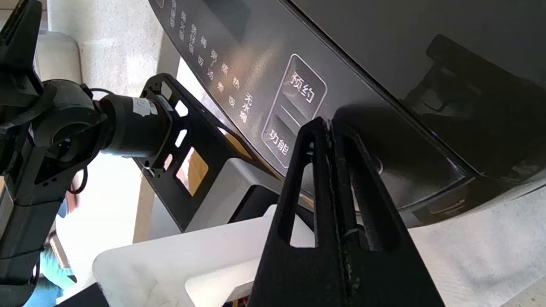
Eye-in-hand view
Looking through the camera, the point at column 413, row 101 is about 10 cm away.
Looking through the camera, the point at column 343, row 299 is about 7 cm away.
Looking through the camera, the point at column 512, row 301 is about 29 cm away.
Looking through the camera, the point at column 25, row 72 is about 40 cm away.
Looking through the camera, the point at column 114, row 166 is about 85 cm away.
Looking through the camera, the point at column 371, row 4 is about 10 cm away.
